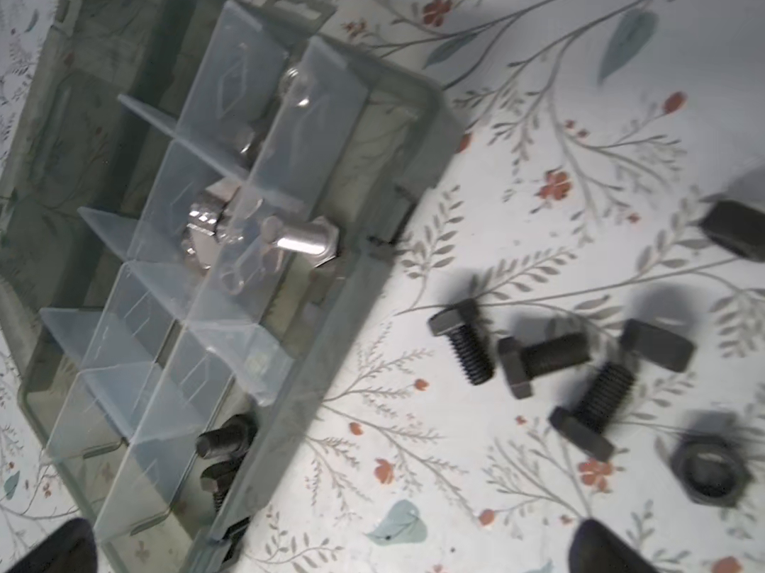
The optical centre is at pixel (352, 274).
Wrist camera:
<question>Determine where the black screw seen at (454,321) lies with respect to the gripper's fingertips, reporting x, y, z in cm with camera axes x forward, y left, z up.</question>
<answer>(11.6, -5.4, 3.1)</answer>
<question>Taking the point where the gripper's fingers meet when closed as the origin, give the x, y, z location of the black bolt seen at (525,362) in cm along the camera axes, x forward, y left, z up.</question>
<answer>(10.5, -8.1, 1.6)</answer>
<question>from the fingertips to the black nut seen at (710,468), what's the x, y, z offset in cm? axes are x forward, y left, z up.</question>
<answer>(8.1, -14.0, -1.7)</answer>
